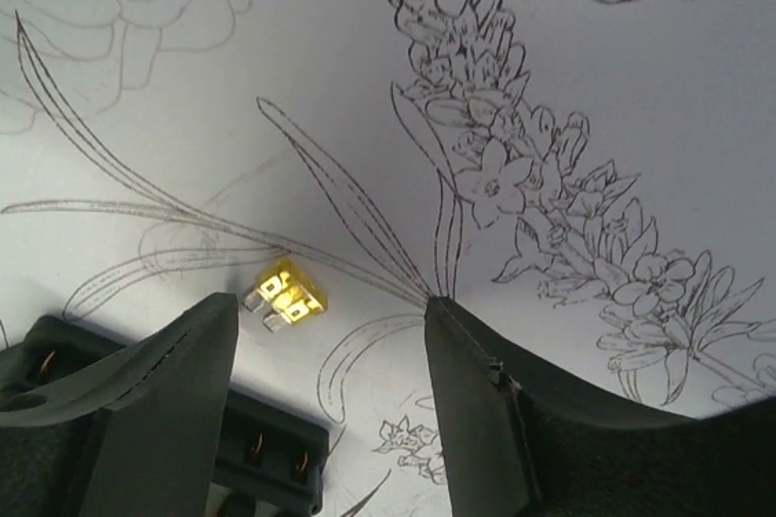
**To pick up the small yellow fuse at (284, 292), how wide is it across? Answer in centimeters. A rough figure will do. Say it as you would aloud.**
two centimetres

**The small yellow fuse at (284, 292) is how far from the camera? Answer in centimeters. A rough figure will do. Say it as you would aloud.**
fifteen centimetres

